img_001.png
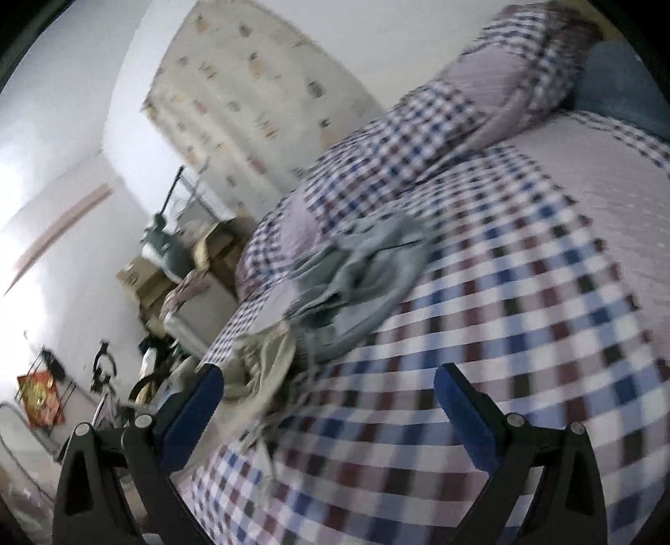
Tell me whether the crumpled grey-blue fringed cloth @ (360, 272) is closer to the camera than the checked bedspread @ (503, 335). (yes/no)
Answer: no
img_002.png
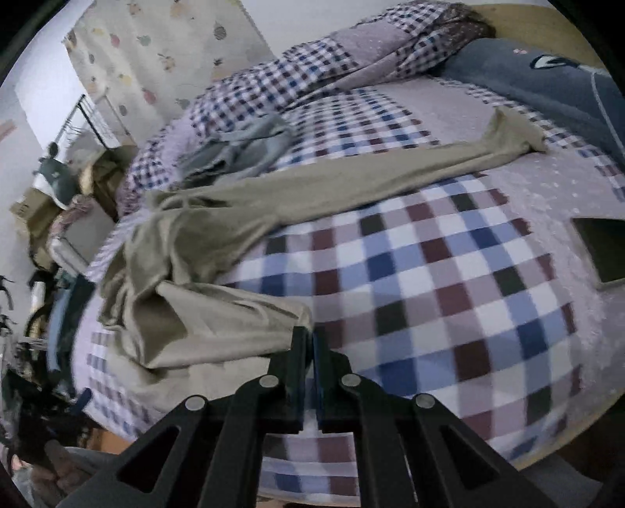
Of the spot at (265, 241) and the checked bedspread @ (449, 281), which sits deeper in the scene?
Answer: the spot at (265, 241)
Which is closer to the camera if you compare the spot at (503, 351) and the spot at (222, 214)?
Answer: the spot at (503, 351)
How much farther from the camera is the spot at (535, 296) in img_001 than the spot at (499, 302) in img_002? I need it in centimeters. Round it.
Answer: 9 cm
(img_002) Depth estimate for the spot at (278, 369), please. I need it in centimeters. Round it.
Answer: 9 cm
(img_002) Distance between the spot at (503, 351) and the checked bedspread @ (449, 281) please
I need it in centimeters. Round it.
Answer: 7 cm
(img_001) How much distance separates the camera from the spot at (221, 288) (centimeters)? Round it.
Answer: 152 cm
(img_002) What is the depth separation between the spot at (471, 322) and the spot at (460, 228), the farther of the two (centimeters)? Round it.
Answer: 5 cm
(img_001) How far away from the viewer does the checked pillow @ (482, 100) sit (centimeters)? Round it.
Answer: 45 cm
